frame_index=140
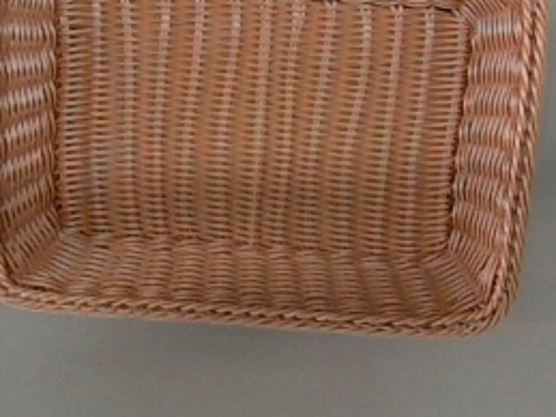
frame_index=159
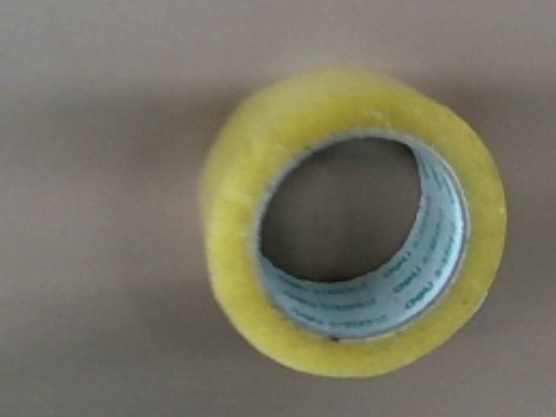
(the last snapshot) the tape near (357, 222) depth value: 34 cm
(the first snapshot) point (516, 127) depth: 51 cm
